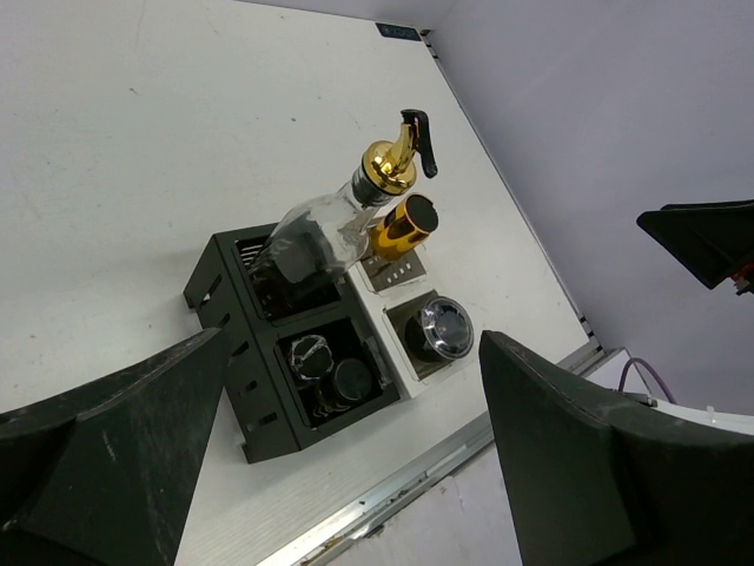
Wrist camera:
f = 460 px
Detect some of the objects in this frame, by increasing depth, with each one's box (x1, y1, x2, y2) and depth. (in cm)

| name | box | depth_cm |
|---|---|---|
| glass oil dispenser bottle | [249, 110, 437, 318] | 32.3 |
| black plastic basket | [184, 224, 399, 463] | 37.3 |

